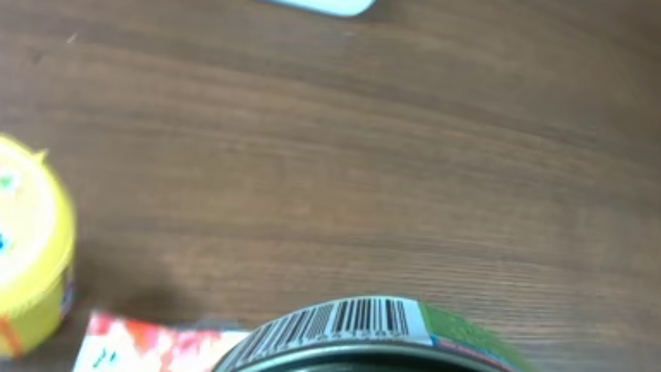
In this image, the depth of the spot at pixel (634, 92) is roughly 47.5 centimetres.
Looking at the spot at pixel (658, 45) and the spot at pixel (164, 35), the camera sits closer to the spot at pixel (164, 35).
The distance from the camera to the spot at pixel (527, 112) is 41.0 centimetres.
